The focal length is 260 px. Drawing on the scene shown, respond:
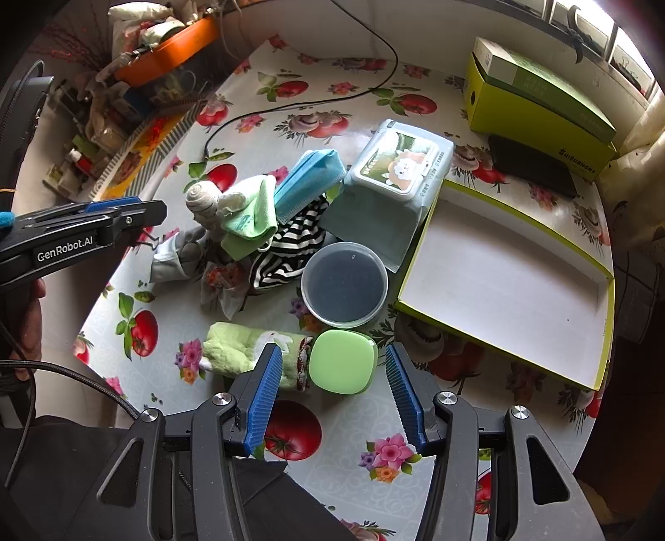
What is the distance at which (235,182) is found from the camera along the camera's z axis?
337 millimetres

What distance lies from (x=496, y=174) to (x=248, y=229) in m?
0.327

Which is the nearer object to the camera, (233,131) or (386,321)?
(386,321)

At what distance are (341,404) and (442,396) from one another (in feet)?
0.580

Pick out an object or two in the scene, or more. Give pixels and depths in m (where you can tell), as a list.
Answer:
- wipes pack (400, 167): 0.222 m
- tray (420, 258)

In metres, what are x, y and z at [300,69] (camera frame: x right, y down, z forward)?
(-0.071, -0.469, 0.416)

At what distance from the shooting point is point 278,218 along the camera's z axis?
239mm

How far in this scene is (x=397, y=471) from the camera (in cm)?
19.9

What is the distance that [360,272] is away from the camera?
0.207 m

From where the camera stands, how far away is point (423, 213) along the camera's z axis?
0.729 feet

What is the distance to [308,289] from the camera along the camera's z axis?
0.209 m

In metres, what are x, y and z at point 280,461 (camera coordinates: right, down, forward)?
(-0.054, 0.188, 0.218)

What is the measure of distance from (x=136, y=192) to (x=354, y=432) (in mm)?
551

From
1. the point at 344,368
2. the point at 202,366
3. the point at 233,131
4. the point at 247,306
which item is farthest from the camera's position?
the point at 233,131

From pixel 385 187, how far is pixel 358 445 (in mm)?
247

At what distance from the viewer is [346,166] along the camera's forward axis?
0.312m

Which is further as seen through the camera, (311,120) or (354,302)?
(311,120)

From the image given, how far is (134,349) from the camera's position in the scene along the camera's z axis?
28.4cm
